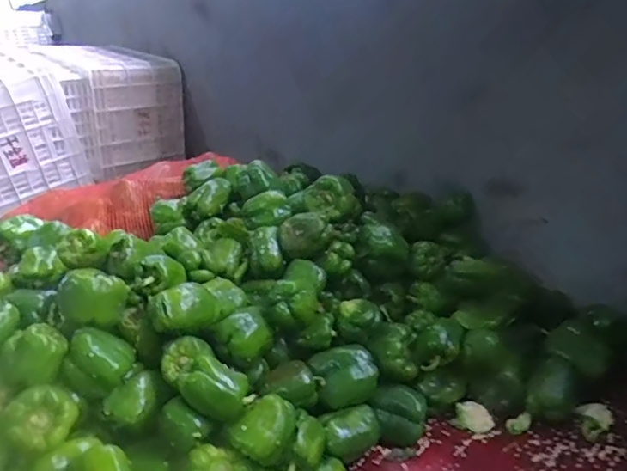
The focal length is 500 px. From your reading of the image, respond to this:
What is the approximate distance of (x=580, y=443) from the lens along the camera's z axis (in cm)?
66.5

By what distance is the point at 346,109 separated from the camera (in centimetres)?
104.2

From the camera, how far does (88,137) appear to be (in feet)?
4.672

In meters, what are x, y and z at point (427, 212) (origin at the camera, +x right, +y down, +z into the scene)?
(0.236, -0.047, 1.033)

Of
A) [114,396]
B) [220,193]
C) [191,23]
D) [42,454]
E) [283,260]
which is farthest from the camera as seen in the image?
[191,23]

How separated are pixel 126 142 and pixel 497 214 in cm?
111.6

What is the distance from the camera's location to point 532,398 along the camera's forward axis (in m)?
0.711

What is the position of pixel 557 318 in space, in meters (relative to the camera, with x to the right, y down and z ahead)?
(0.441, 0.149, 0.898)

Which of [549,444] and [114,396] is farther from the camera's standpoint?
[549,444]

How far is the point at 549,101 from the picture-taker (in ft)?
1.661

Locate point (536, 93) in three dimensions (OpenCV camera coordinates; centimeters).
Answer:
(23.1, -14.7, 51.6)

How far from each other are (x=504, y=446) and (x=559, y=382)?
0.125m

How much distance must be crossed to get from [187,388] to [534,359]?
0.493 m

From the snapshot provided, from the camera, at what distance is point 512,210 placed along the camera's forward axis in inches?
32.17

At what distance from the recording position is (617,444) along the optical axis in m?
0.651

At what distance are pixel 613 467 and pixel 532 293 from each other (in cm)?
31.1

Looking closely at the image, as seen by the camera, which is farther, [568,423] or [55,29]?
[55,29]

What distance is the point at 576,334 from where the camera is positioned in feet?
2.503

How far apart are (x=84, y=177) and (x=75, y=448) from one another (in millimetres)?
1036

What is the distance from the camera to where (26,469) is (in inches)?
20.32

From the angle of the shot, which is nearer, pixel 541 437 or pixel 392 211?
pixel 541 437

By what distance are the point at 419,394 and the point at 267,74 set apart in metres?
0.876

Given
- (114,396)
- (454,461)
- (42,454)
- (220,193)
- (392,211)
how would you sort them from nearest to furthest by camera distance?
1. (42,454)
2. (114,396)
3. (454,461)
4. (220,193)
5. (392,211)
